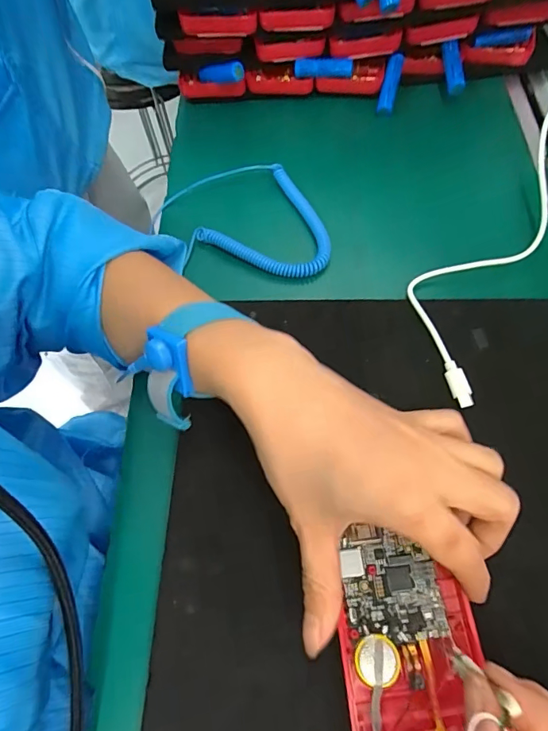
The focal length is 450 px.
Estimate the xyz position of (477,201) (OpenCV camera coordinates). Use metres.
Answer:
(0.175, -0.140, 0.374)

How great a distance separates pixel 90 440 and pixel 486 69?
0.50 meters

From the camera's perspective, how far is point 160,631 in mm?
231

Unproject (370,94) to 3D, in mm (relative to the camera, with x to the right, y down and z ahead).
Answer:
(89, -248, 399)

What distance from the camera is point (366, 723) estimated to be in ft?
0.66

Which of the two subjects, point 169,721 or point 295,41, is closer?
point 169,721

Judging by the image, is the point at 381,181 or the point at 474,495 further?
the point at 381,181

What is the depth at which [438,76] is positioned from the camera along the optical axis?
1.311ft

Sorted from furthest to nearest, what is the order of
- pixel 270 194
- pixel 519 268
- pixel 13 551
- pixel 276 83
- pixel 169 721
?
pixel 276 83 > pixel 270 194 > pixel 519 268 > pixel 169 721 > pixel 13 551

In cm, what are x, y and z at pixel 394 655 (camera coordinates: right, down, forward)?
(5.4, 13.0, 20.4)

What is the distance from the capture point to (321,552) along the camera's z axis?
0.20m

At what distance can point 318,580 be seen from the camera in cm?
19.5

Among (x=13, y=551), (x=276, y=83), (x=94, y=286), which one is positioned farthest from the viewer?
(x=276, y=83)

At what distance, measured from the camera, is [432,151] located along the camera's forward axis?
389mm

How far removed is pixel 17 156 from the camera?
360 mm

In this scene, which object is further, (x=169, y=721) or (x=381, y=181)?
(x=381, y=181)

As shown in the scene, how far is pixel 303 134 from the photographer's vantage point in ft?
1.35

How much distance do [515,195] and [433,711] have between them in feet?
1.18

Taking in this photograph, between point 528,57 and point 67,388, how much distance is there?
0.81m

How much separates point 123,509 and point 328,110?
0.38m

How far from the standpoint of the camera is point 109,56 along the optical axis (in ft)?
2.59

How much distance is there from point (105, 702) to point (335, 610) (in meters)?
0.14

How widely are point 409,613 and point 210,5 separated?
0.43 m
